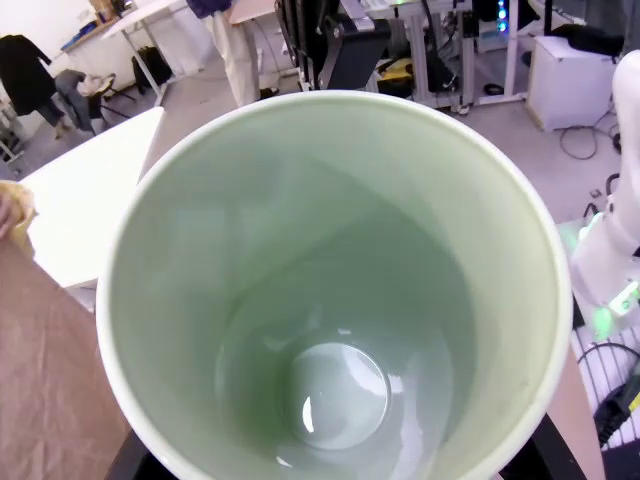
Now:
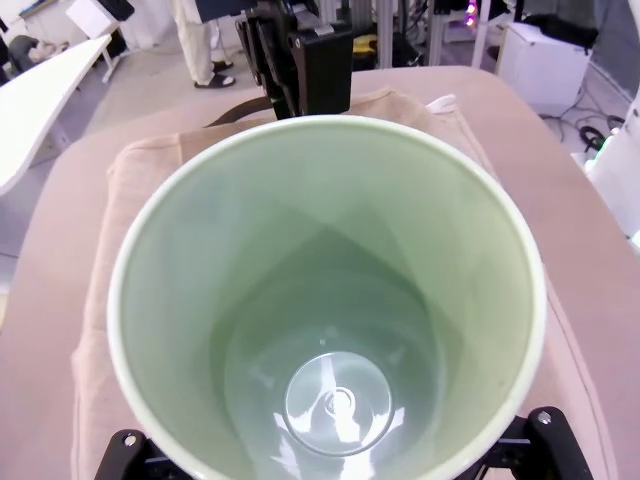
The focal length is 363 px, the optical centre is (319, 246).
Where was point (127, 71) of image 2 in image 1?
[176, 99]
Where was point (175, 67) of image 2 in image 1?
[222, 94]
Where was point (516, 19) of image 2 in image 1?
[546, 29]
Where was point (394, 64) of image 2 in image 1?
[430, 89]
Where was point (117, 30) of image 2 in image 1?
[160, 56]
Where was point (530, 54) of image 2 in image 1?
[558, 70]
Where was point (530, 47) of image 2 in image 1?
[558, 63]
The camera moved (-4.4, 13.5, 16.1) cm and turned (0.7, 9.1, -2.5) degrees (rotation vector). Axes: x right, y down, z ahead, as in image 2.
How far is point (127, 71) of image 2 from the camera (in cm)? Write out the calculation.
Same point in image 1: (176, 99)
Lens distortion: too large to triangulate
Depth ≈ 257.4 cm
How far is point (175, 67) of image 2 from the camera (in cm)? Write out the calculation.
Same point in image 1: (222, 94)
Lens distortion: too large to triangulate
Depth ≈ 245.3 cm
